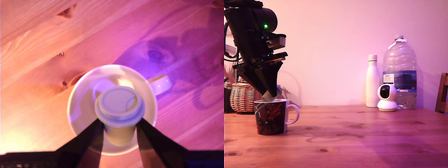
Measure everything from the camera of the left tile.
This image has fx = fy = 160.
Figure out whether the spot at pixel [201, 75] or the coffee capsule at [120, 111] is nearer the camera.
The coffee capsule at [120, 111].

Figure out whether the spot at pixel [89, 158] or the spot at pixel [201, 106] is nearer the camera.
The spot at pixel [89, 158].

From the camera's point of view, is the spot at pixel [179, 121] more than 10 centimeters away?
Yes.

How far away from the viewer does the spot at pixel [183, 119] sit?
22.3 centimeters.

